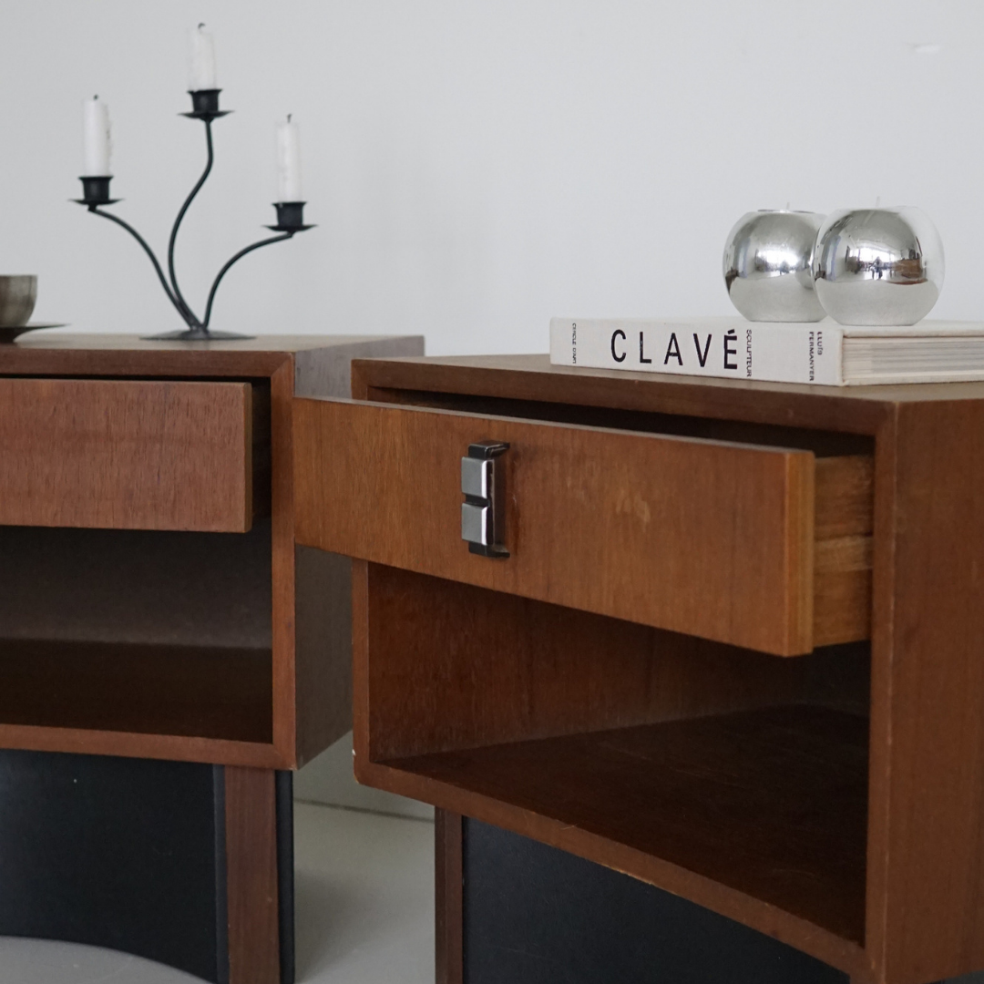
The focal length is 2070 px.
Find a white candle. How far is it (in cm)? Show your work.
Position in the image: (288, 162)
Opposite edges: (287, 116), (290, 200)
Size in the image = sqrt((290 - 287)^2 + (200 - 116)^2) = 84 px
True size ≈ 7.4 cm
Depth = focal length * true size / size in the image = 2070 * 7.4 / 84 = 182.4 cm
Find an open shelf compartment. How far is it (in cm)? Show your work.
Position in the image: (629, 749)
Opposite edges: (357, 647), (865, 835)
Size in the image = sqrt((865 - 357)^2 + (835 - 647)^2) = 542 px
True size ≈ 38.1 cm
Depth = focal length * true size / size in the image = 2070 * 38.1 / 542 = 145.5 cm
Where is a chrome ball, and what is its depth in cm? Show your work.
Position in the image: (877, 266)
Opposite edges: (813, 271), (943, 261)
Size in the image = sqrt((943 - 813)^2 + (271 - 261)^2) = 130 px
True size ≈ 8.0 cm
Depth = focal length * true size / size in the image = 2070 * 8.0 / 130 = 127.4 cm
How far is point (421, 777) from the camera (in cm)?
141.4
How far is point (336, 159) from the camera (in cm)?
207.6
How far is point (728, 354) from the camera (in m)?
1.264
